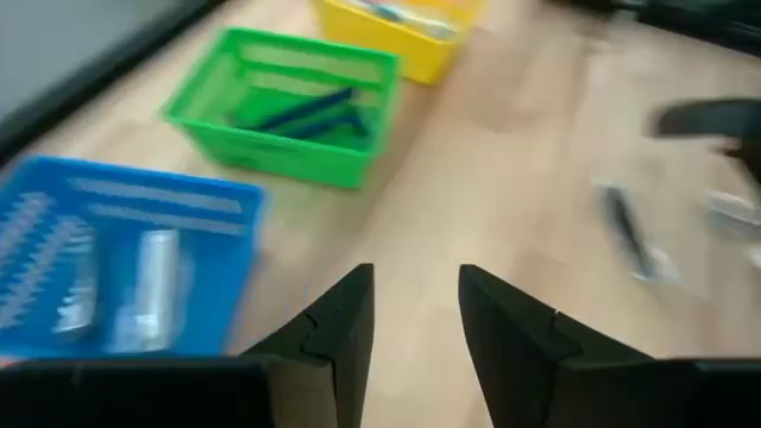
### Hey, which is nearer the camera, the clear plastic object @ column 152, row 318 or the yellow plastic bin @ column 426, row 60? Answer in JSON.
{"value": "clear plastic object"}

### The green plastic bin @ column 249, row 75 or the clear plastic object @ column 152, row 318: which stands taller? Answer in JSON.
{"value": "green plastic bin"}

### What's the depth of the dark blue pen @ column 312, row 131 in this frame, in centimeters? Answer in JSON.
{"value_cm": 31.7}

